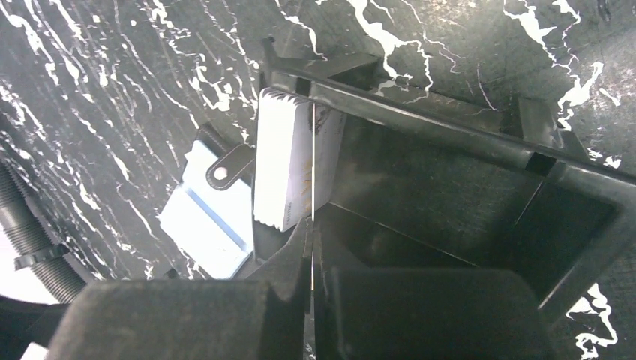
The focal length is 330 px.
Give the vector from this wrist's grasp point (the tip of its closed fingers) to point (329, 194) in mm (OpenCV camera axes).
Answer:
(10, -11, 93)

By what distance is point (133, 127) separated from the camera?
0.326 m

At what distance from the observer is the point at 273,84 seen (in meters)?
0.137

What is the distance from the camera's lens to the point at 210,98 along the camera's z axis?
263mm

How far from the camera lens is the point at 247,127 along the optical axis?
0.258m

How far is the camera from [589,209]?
116 mm

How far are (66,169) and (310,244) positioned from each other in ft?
1.557

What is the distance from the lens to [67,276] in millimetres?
554

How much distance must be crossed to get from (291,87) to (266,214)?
0.315ft

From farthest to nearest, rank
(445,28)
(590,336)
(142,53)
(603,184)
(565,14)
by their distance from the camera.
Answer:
(142,53) > (590,336) > (445,28) > (565,14) > (603,184)

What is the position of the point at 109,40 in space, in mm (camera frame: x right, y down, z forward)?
(-188, -128, 288)

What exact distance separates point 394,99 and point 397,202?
8.3 cm

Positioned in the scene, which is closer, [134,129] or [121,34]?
[121,34]

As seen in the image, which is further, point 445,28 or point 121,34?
point 121,34

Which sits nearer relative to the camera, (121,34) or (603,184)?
(603,184)

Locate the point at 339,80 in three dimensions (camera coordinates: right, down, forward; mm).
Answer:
(9, -45, 144)

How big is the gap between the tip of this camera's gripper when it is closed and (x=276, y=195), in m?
0.051

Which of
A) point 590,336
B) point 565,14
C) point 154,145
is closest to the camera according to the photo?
point 565,14

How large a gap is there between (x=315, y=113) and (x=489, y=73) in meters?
0.093

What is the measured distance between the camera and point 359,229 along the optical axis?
0.754 ft

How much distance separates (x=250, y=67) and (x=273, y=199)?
4.01 inches

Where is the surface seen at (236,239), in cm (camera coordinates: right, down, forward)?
(-7.7, 5.3, 30.5)

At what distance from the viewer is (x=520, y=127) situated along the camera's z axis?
0.128 meters

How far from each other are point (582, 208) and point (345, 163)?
0.137 m

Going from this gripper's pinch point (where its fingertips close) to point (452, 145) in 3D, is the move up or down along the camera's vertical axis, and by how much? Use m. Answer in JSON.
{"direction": "up", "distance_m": 0.032}

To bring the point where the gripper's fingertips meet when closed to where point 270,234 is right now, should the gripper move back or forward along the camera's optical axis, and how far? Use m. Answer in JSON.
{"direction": "forward", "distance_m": 0.060}

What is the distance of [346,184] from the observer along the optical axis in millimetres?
236
